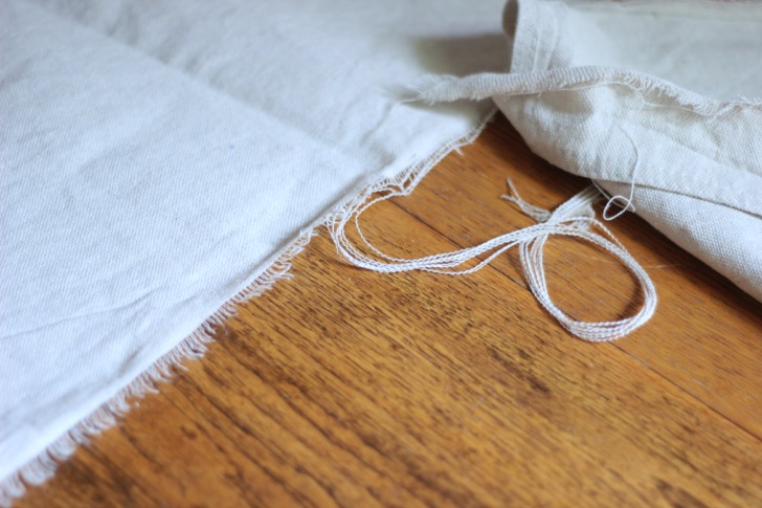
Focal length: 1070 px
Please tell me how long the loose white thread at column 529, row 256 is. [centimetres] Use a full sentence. Along its longest axis, the loose white thread at column 529, row 256 measures 12.0 centimetres.
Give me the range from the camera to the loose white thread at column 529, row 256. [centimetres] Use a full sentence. From where the picture was taken, the loose white thread at column 529, row 256 is about 39.9 centimetres away.
